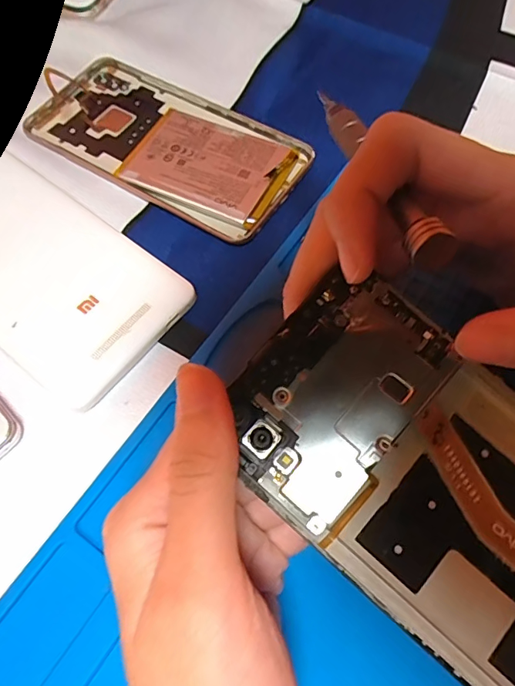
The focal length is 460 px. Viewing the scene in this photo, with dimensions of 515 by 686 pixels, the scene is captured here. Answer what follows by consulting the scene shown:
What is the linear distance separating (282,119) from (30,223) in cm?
15.1

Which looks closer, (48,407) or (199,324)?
(48,407)

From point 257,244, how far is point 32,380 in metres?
0.117

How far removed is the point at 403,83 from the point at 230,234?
153mm

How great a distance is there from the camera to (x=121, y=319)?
202 millimetres

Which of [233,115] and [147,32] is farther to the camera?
[147,32]

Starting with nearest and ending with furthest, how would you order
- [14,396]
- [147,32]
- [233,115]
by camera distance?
[14,396]
[233,115]
[147,32]

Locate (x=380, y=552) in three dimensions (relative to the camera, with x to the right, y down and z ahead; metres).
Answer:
(0.034, 0.057, 0.127)

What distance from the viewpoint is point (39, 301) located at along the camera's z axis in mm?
206

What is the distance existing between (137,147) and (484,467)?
22.9 centimetres

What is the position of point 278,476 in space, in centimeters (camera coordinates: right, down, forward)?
(0.6, 3.6, 12.5)

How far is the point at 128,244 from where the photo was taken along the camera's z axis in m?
0.221

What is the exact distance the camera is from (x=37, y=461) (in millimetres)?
184

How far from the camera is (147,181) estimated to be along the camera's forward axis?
0.239 m

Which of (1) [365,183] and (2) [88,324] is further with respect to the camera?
(2) [88,324]

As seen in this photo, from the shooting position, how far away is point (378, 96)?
27.7 cm

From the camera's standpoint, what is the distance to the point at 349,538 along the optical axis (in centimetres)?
12.7

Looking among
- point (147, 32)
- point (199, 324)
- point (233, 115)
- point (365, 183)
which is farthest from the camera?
point (147, 32)

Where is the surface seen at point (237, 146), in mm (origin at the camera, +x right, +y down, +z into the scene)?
(-11, -106, 249)

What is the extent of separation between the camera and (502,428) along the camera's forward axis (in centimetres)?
13.4

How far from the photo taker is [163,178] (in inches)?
9.42

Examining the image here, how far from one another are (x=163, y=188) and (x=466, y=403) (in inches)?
6.97
